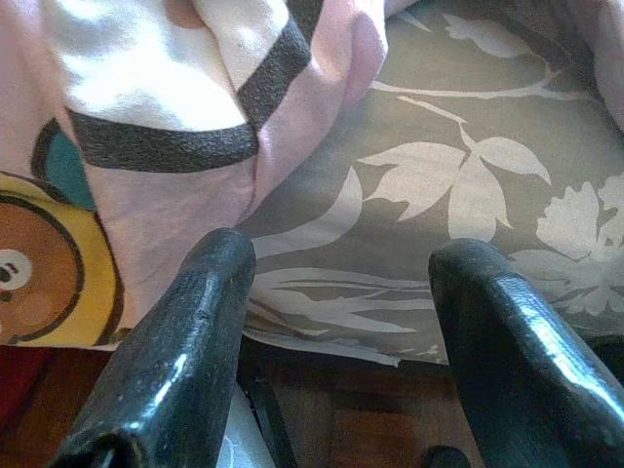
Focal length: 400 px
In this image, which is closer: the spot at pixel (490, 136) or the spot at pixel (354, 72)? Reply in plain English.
Of the spot at pixel (490, 136) and the spot at pixel (354, 72), the lower depth value goes to the spot at pixel (354, 72).

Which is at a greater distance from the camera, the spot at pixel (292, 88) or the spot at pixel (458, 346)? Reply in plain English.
Of the spot at pixel (292, 88) and the spot at pixel (458, 346), the one sitting further away is the spot at pixel (292, 88).

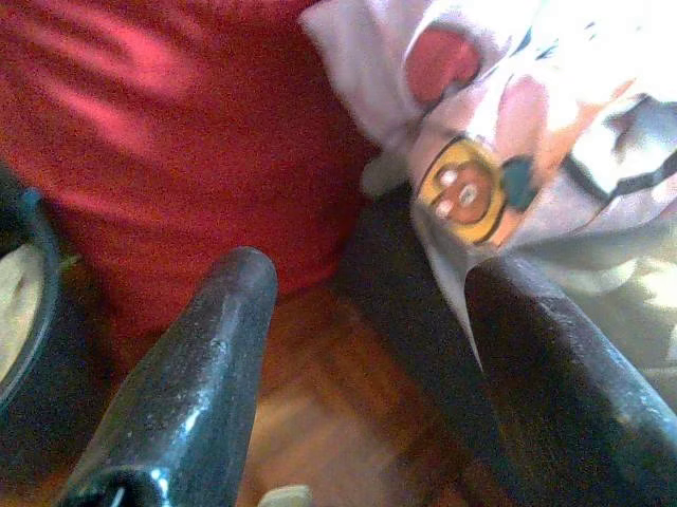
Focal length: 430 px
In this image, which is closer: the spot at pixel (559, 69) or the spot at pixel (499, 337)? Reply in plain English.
Of the spot at pixel (559, 69) and the spot at pixel (499, 337), the lower depth value goes to the spot at pixel (499, 337).

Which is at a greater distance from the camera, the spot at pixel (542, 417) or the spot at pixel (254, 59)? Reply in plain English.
Of the spot at pixel (542, 417) and the spot at pixel (254, 59), the one sitting further away is the spot at pixel (254, 59).

